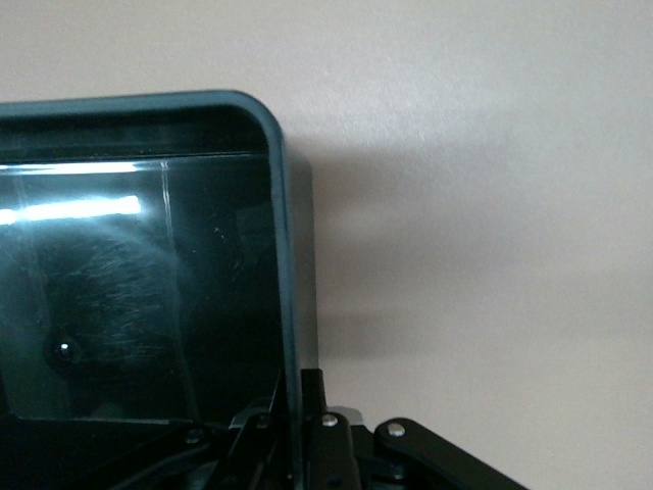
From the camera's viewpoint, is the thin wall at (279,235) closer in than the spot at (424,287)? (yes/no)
Yes
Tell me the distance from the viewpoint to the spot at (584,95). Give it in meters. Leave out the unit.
0.195
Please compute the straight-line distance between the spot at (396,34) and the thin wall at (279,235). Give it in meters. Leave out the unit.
0.139
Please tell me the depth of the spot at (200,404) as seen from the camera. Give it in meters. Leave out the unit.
0.239
